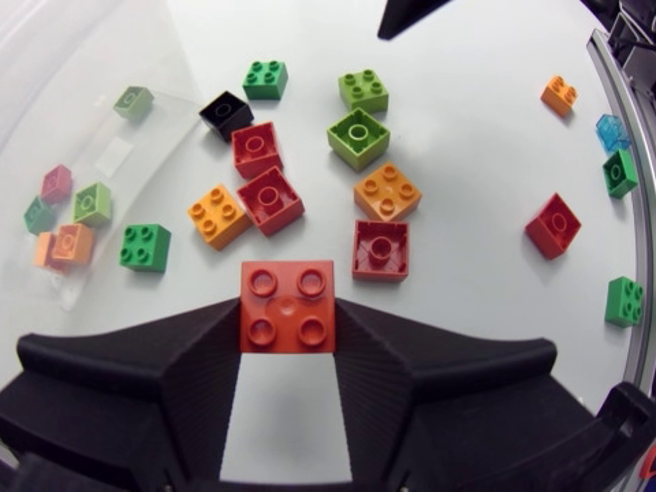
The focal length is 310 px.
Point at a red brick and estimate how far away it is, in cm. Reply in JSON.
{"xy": [289, 308], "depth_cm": 10.0}
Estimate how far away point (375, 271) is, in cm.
17.4
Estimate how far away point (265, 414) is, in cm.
16.4
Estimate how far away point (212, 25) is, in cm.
33.5
